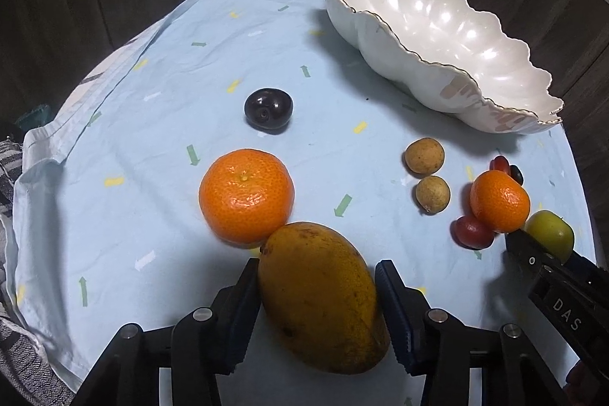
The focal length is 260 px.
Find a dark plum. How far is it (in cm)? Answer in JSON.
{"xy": [267, 109], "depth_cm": 14.6}
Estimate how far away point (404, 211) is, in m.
0.155
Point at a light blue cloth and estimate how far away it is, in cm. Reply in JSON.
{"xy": [152, 148], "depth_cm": 13.9}
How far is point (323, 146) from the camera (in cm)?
16.5
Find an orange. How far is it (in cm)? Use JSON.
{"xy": [246, 198], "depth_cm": 10.4}
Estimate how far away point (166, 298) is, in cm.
10.7
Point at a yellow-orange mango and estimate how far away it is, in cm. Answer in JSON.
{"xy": [318, 292], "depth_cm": 9.1}
